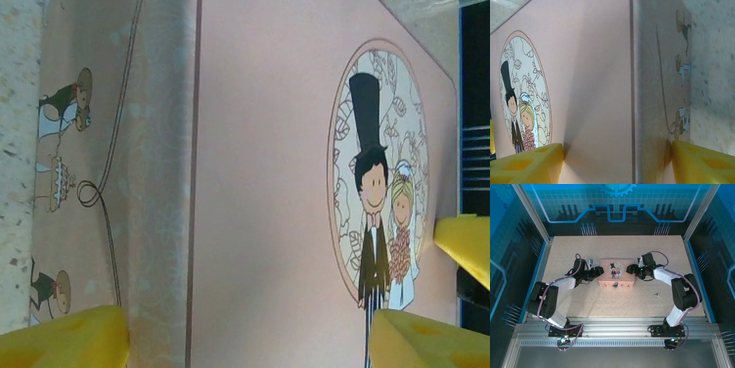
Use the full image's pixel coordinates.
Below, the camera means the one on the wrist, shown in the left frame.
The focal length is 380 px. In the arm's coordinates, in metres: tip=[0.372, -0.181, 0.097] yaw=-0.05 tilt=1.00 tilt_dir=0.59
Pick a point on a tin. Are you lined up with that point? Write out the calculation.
Tin: pixel (262, 149)
Spot straight below the gripper: (244, 326)
Error right in the picture ≈ 0.004 m
Error up in the picture ≈ 0.044 m
Picture right, in the arm's axes = (cos(yaw), sin(yaw)) = (cos(-0.05), sin(-0.05)) = (0.999, -0.050)
Picture up, in the arm's axes = (-sin(yaw), cos(yaw)) = (0.050, 0.999)
Move = error right × picture right + error up × picture up = 0.004 × (0.999, -0.050) + 0.044 × (0.050, 0.999) = (0.006, 0.044) m
New position = tip + move = (0.372, -0.181) + (0.006, 0.044) = (0.378, -0.137) m
Distance to move = √(0.006² + 0.044²) = 0.044 m
Lined up (within 0.02 m)? 0.044 ≥ 0.02, so no
